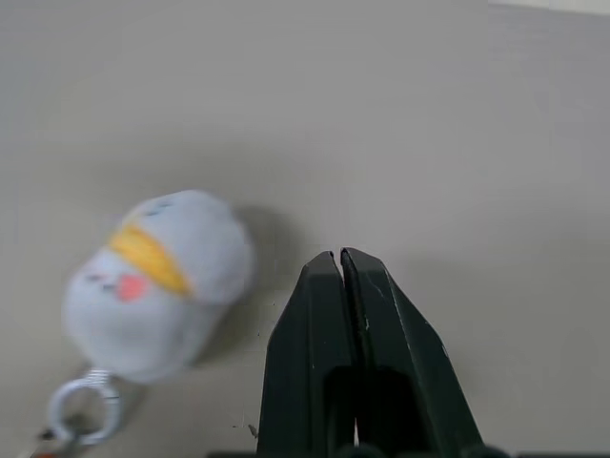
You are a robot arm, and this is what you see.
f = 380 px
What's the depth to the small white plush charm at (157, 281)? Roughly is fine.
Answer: Estimated at 12 cm.
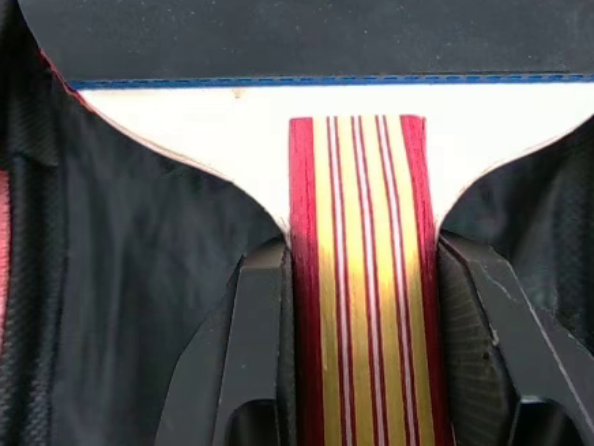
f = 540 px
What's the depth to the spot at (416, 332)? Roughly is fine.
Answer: Estimated at 8 cm.
